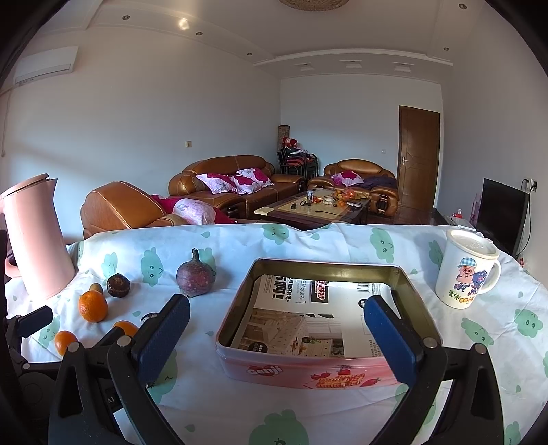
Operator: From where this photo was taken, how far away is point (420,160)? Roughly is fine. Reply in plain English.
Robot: The depth is 3.3 meters.
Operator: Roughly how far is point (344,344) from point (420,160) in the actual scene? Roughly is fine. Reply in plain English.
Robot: Roughly 4.5 meters.
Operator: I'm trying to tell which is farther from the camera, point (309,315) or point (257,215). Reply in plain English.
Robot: Point (257,215) sits farther back.
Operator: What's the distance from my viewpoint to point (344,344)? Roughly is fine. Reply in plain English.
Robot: Around 0.2 meters.
